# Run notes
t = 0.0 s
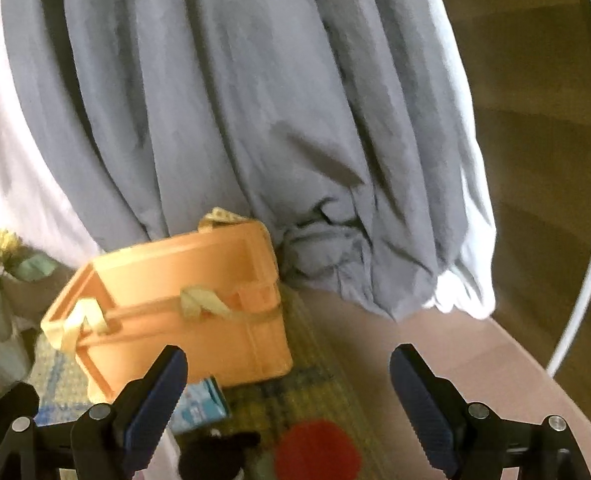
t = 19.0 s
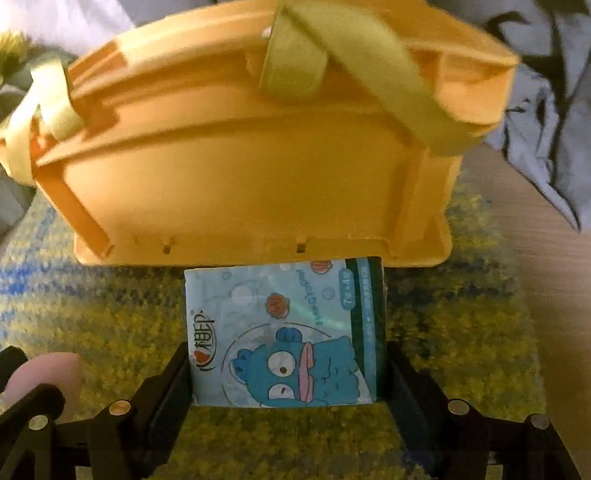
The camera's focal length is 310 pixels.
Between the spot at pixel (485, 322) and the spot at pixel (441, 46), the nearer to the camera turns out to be the spot at pixel (441, 46).
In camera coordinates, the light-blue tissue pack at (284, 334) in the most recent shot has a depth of 9 cm.
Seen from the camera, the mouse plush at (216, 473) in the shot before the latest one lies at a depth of 19 cm.
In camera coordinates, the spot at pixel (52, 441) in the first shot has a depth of 5 cm.
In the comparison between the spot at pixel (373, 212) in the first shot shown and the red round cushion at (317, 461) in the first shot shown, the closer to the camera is the red round cushion at (317, 461) in the first shot shown.
